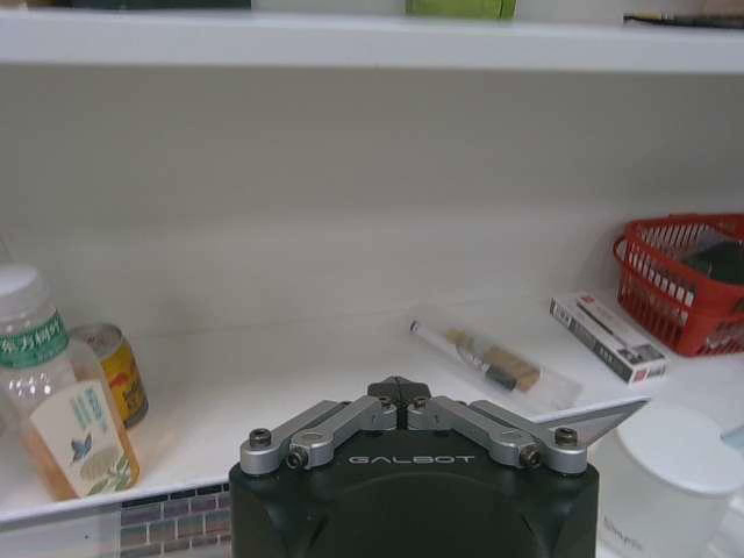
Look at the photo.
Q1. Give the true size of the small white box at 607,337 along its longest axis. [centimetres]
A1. Around 14.6 cm, longest side.

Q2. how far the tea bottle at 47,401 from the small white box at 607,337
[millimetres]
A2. I'd say 551 mm.

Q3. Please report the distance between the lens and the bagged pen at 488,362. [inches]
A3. 20.0 in, roughly.

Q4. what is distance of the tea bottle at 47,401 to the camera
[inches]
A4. Close to 11.6 in.

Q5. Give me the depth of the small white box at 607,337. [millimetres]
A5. That's 544 mm.

